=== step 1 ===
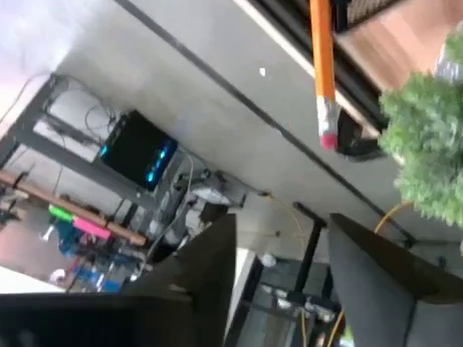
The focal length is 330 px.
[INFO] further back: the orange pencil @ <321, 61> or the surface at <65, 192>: surface at <65, 192>
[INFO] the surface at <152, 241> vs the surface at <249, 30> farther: surface at <152, 241>
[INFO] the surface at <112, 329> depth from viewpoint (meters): 0.04
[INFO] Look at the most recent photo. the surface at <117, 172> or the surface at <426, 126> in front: surface at <426, 126>
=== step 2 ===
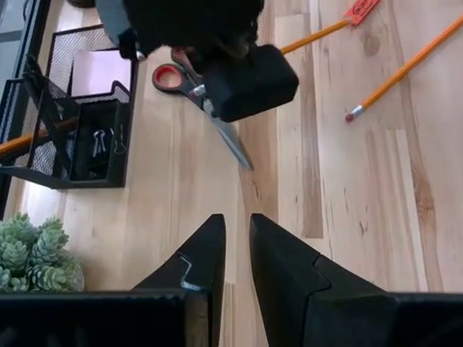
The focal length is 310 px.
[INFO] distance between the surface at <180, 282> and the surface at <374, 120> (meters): 0.34
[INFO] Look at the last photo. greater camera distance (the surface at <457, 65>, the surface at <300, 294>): surface at <457, 65>
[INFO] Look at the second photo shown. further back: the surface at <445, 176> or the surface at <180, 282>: surface at <445, 176>
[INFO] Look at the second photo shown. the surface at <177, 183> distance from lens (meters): 0.37
